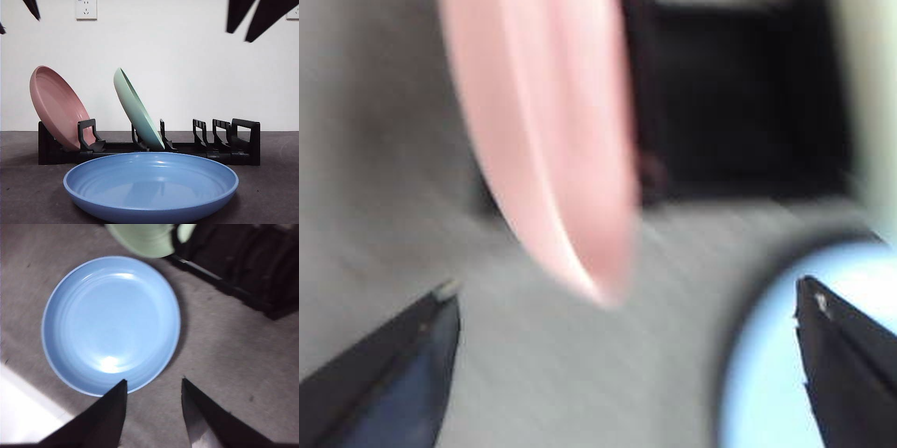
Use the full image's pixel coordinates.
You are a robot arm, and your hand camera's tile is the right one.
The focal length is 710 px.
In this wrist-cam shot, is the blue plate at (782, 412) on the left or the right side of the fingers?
Right.
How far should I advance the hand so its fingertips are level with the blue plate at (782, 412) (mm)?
187 millimetres.
